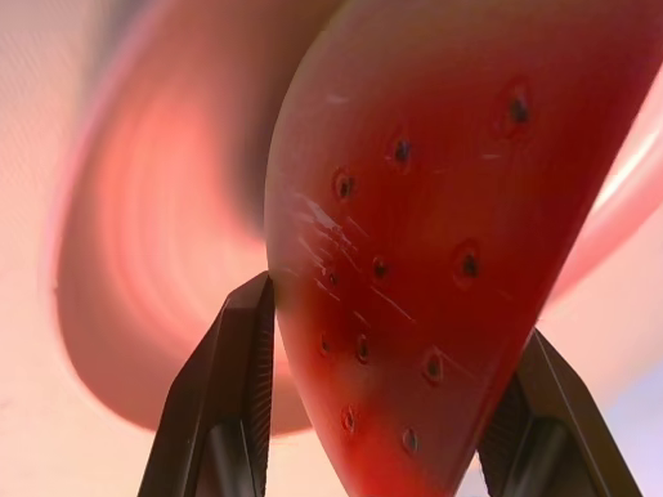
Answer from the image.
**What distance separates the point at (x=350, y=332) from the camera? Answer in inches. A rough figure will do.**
4in

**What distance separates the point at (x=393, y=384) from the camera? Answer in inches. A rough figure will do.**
4in

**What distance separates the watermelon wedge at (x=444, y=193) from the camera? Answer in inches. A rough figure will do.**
3in

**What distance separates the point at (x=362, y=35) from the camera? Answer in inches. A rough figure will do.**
3in

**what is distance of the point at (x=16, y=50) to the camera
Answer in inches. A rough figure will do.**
3in

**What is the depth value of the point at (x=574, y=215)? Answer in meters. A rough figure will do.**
0.06m

